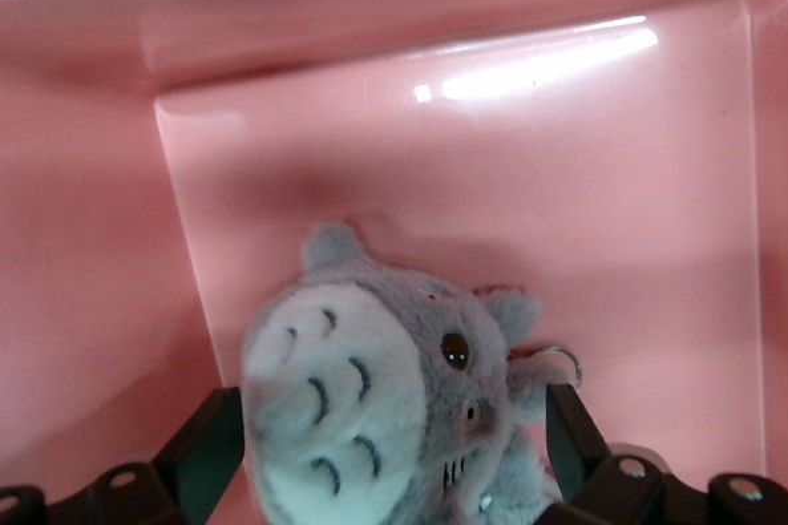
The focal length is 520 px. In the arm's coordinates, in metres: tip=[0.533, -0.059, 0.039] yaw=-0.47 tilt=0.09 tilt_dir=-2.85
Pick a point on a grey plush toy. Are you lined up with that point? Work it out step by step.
Grey plush toy: pixel (387, 398)
Where the gripper would land: (394, 395)
Gap right in the image ≈ 0.002 m
Gap up in the image ≈ 0.014 m
Image right, in the arm's axes = (cos(yaw), sin(yaw)) = (cos(-0.47), sin(-0.47)) = (0.892, -0.453)
Image up, in the arm's axes = (-sin(yaw), cos(yaw)) = (0.453, 0.892)
Move = gap right × image right + gap up × image up = 0.002 × (0.892, -0.453) + 0.014 × (0.453, 0.892) = (0.008, 0.012) m
Goal = tip + move = (0.533, -0.059) + (0.008, 0.012) = (0.541, -0.047) m
Length of the move = √(0.008² + 0.012²) = 0.014 m
Lined up (within 0.02 m)? 0.014 < 0.02, so yes
